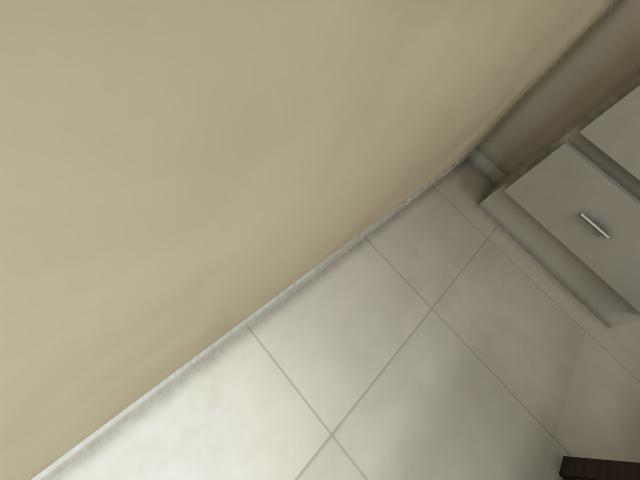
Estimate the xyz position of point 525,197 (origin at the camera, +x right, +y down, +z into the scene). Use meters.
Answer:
(0.969, -0.200, 1.400)

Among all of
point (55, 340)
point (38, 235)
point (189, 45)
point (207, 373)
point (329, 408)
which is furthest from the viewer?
point (329, 408)

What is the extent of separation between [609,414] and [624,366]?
0.31m

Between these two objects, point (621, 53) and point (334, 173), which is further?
point (621, 53)

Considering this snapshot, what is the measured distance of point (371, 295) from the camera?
1.12m

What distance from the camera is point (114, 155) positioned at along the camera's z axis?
0.16 m

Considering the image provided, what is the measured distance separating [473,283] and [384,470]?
83.1 centimetres

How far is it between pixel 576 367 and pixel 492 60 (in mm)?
1373

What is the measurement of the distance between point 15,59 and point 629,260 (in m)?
1.81

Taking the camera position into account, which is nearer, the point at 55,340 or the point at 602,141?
the point at 55,340

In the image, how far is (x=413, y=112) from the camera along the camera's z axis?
1.499 feet

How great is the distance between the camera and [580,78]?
1333mm

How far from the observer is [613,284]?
4.334ft

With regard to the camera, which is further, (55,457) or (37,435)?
(55,457)

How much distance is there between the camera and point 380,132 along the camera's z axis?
423mm

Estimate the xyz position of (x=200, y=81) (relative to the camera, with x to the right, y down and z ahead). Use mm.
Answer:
(-65, -86, 162)

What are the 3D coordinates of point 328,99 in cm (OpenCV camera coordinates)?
(0.8, -12.5, 26.4)

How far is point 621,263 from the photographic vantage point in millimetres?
1265

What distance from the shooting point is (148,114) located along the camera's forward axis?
15.6cm

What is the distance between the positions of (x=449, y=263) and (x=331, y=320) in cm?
65.2

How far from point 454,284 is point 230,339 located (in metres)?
0.94

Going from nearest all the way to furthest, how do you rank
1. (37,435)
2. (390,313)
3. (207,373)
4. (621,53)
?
1. (37,435)
2. (207,373)
3. (390,313)
4. (621,53)

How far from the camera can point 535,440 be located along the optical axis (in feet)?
3.39
